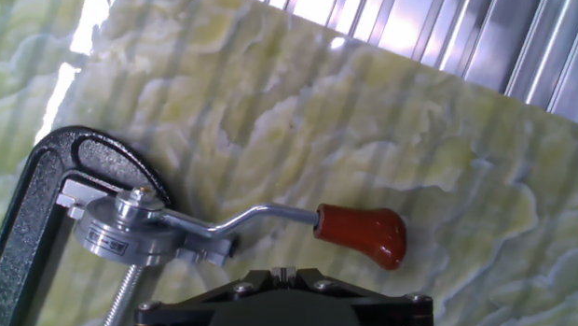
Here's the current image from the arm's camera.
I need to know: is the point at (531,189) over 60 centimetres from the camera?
no

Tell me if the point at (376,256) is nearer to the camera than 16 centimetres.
no

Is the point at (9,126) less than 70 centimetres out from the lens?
yes

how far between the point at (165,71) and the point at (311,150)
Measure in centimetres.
14.8 centimetres

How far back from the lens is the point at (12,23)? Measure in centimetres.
38.1 centimetres

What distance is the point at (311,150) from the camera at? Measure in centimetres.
37.3 centimetres

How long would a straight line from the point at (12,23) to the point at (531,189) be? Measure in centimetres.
48.3 centimetres

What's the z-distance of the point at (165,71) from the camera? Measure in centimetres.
37.6 centimetres

